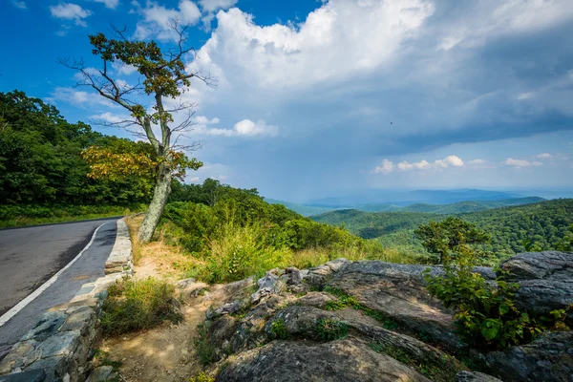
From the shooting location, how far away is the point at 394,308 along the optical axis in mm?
3998

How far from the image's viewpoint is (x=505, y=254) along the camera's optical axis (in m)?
17.7

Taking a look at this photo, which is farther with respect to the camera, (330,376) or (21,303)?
(21,303)

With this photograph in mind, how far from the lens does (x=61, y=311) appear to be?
3742 mm

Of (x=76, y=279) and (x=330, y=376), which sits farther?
(x=76, y=279)

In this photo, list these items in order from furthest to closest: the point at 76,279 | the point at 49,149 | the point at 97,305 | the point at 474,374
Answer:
the point at 49,149 → the point at 76,279 → the point at 97,305 → the point at 474,374

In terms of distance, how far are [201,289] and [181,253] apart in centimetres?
373

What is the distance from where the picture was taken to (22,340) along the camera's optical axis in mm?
3039

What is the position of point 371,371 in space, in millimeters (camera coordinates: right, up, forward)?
(888, -1892, 2379)

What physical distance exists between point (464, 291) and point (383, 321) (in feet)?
4.91

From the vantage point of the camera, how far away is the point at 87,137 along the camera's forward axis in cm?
4356

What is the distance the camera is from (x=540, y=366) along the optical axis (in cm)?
218

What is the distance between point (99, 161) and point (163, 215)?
11720 mm

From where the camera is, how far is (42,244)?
32.8 feet

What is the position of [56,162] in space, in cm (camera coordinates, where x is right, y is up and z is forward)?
(-2610, 320, 2572)

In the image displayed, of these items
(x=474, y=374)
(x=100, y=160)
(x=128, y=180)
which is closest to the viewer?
(x=474, y=374)

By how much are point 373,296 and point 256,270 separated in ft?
12.6

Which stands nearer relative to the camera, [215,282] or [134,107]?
[215,282]

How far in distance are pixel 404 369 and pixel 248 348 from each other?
88.7 inches

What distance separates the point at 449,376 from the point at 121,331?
546 centimetres

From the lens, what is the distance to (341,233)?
58.0ft

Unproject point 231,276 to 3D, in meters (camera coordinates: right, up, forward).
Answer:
(-1.72, -2.67, 7.07)

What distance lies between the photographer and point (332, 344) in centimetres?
290
